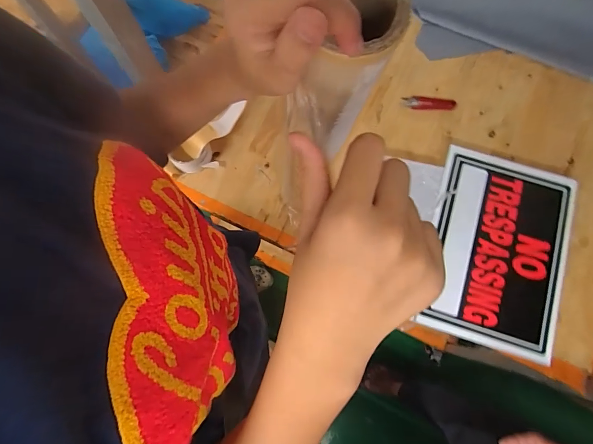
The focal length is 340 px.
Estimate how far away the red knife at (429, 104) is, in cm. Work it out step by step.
Opposite edges: (403, 103), (456, 103)
True size across the line of sight: about 11.8 cm
Size in pixels = 456 - 403 = 53 px
Depth = focal length * true size / size in pixels = 340 * 11.8 / 53 = 75.7 cm
